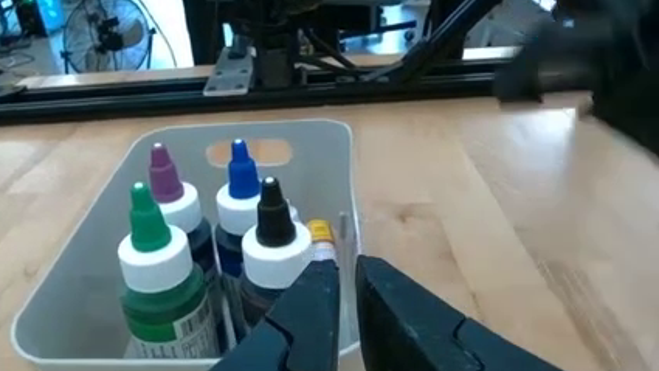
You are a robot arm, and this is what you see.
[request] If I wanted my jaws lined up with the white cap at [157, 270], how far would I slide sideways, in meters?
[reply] left by 0.062
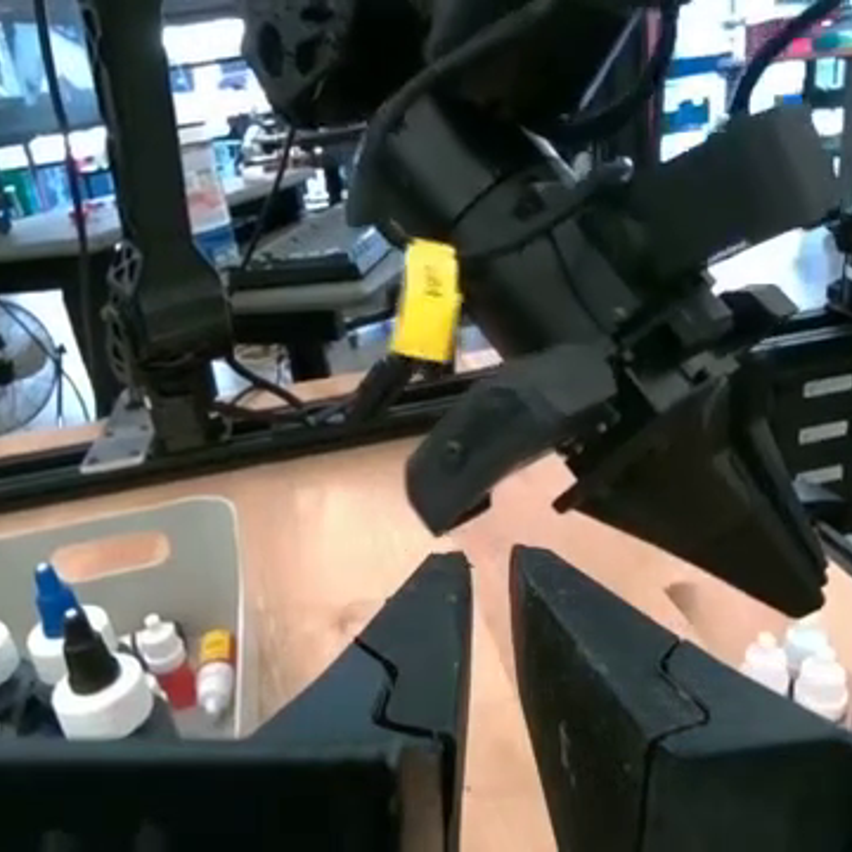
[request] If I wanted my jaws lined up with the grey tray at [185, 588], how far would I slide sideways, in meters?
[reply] left by 0.124
